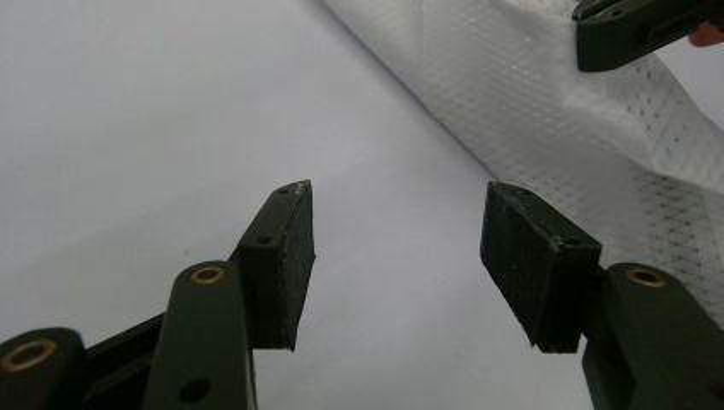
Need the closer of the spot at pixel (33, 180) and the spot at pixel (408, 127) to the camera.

spot at pixel (33, 180)

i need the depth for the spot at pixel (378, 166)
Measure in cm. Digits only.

20.2

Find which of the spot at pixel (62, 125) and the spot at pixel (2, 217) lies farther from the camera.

spot at pixel (62, 125)

